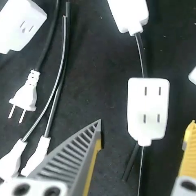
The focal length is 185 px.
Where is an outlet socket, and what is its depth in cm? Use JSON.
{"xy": [148, 102], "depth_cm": 13.7}
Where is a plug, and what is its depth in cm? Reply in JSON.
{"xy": [24, 97], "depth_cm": 17.6}
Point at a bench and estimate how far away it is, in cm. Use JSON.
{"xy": [89, 73], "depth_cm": 17.6}
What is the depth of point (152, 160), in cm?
16.5
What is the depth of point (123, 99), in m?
0.170
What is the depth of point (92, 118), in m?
0.176
